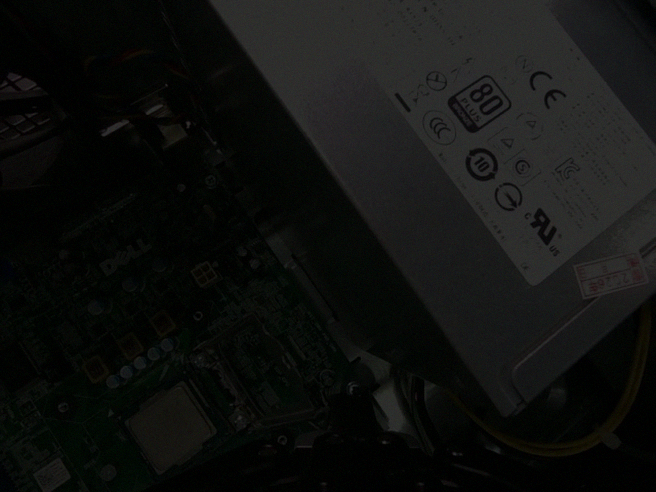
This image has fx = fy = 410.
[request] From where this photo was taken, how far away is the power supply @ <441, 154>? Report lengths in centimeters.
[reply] The camera is 8.0 centimetres from the power supply @ <441, 154>.
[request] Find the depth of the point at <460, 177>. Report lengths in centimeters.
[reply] The camera is 8.0 centimetres from the point at <460, 177>.
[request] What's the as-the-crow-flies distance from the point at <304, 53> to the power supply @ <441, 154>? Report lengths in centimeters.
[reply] Looks like 3.4 centimetres.
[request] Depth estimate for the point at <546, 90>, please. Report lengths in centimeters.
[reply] I'd say 8.5 centimetres.
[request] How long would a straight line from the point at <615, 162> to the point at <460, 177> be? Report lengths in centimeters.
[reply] The distance is about 3.4 centimetres.
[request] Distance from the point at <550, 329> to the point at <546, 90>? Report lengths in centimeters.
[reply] Around 5.0 centimetres.
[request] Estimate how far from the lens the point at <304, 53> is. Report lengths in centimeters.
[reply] Roughly 8.0 centimetres from the viewpoint.
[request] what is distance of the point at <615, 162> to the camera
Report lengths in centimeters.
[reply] About 8.4 centimetres from the camera.
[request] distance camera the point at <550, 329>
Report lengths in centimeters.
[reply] I'd say 7.7 centimetres.
